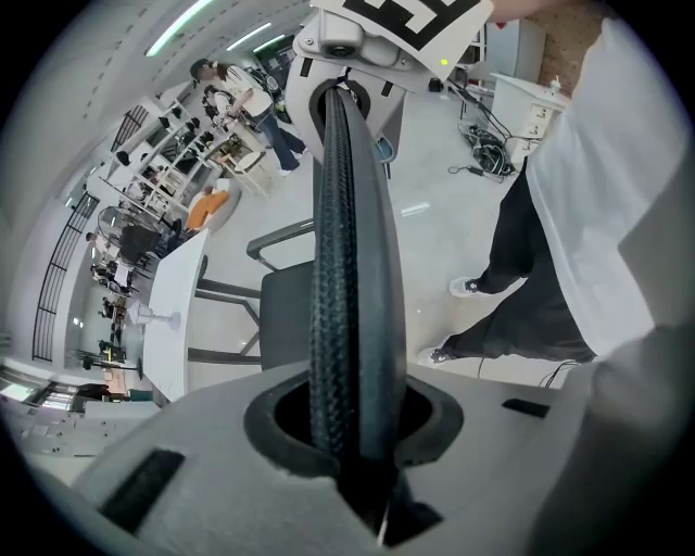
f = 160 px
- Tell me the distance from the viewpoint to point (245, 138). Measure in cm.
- about 199.6 centimeters
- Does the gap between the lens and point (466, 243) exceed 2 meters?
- no
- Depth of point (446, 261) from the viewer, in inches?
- about 38.2 inches
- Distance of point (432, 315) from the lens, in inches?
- about 35.2 inches
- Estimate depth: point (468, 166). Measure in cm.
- about 113.4 centimeters
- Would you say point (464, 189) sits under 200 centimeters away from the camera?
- yes
